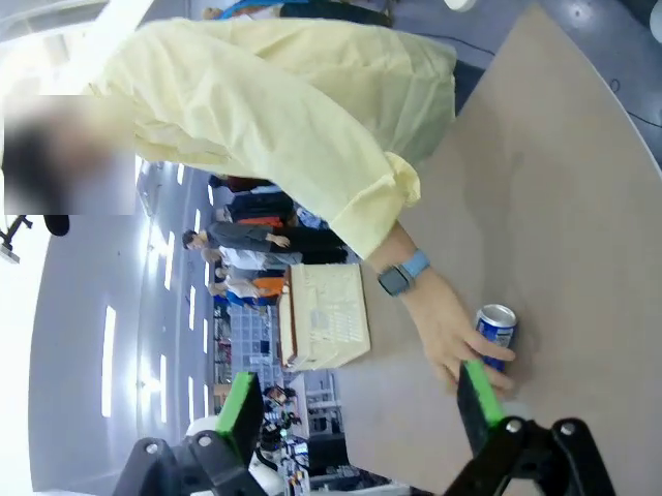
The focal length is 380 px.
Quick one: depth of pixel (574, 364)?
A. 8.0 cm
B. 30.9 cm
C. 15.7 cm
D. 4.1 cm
B
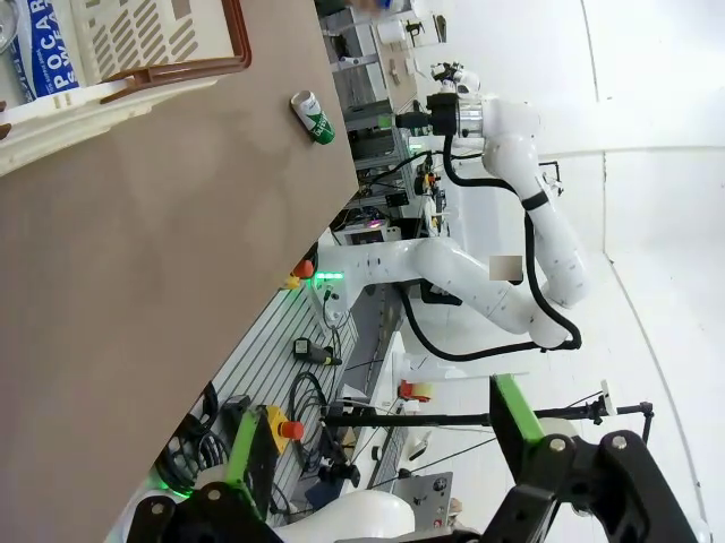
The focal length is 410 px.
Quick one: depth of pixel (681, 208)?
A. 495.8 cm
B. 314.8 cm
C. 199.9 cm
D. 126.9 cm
B
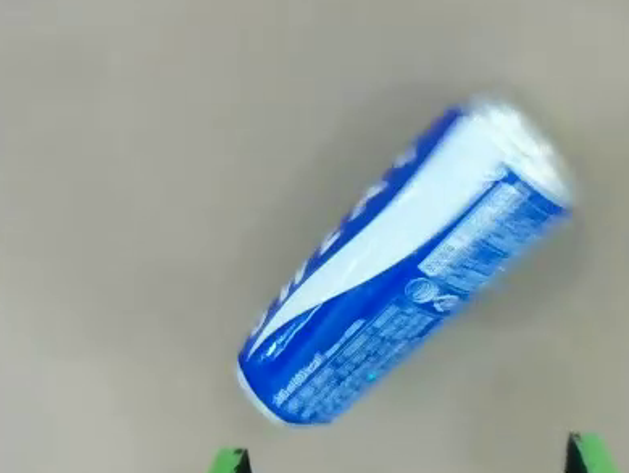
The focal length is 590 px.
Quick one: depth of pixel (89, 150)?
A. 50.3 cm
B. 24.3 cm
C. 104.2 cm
B
